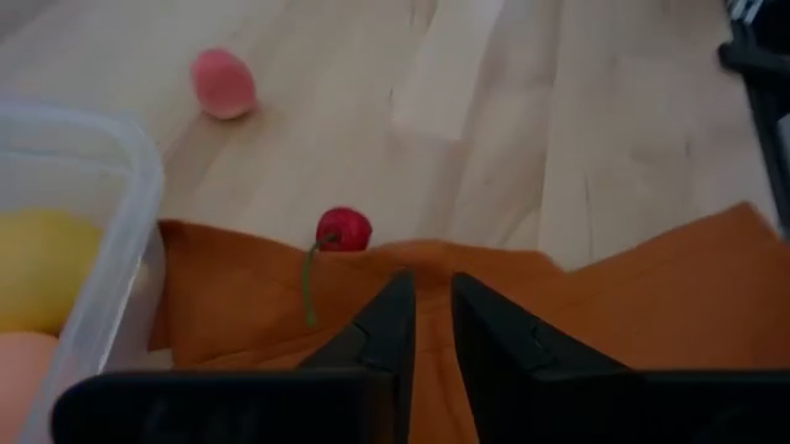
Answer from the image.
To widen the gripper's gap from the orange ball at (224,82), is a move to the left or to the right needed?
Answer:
right
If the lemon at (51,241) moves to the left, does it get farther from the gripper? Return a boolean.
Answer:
true
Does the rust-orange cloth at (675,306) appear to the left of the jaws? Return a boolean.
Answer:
false
